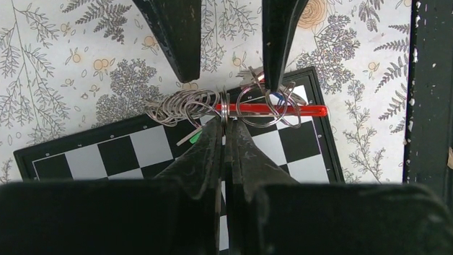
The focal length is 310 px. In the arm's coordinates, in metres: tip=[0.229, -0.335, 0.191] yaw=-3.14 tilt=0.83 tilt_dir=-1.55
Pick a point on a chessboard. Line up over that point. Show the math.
Chessboard: pixel (126, 149)
Spot straight below the gripper: (234, 98)
Error right in the picture: about -0.109 m
Error up in the picture: about -0.052 m
Picture right, in the arm's axes = (cos(yaw), sin(yaw)) = (cos(-3.14), sin(-3.14)) = (-1.000, -0.002)
Picture up, in the arm's axes = (-sin(yaw), cos(yaw)) = (0.002, -1.000)
Move = error right * picture right + error up * picture up = -0.109 * (-1.000, -0.002) + (-0.052) * (0.002, -1.000) = (0.109, 0.052) m
Goal = tip + move = (0.229, -0.335) + (0.109, 0.052) = (0.338, -0.283) m
Distance to move = sqrt(0.109^2 + 0.052^2) = 0.121 m
Lined up already (within 0.02 m)? 0.121 >= 0.02, so no
